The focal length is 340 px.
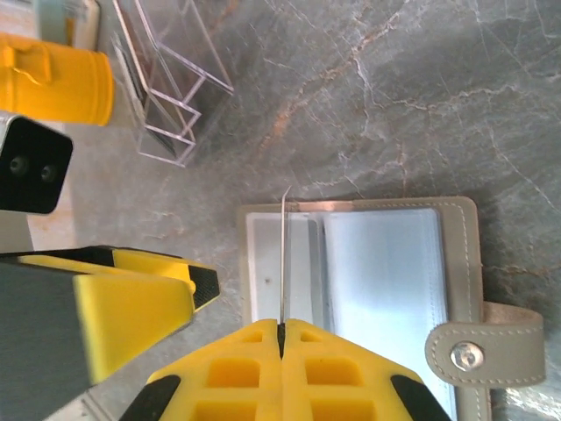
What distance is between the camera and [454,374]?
116mm

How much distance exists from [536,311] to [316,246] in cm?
9.8

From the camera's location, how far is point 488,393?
133mm

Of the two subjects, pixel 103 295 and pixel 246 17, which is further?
pixel 246 17

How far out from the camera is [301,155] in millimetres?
204

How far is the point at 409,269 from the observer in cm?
14.5

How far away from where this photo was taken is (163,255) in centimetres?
20.6

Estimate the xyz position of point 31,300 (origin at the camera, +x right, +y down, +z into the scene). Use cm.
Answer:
(-7.9, 2.9, 10.6)

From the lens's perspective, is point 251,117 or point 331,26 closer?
point 331,26

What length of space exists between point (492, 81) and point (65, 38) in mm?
489

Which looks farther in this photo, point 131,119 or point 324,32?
point 131,119

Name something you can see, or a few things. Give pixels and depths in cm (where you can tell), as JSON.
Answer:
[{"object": "clear rack", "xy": [166, 79]}, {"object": "tan strap", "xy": [464, 351], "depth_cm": 11.4}, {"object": "card", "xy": [265, 254], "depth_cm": 21.9}]

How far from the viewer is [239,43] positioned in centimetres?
23.6

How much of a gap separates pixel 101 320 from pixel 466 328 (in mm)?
118

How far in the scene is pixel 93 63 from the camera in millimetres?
399

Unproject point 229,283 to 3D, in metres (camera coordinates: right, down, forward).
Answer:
(-0.043, 0.060, 0.268)

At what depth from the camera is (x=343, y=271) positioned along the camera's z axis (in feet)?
0.572
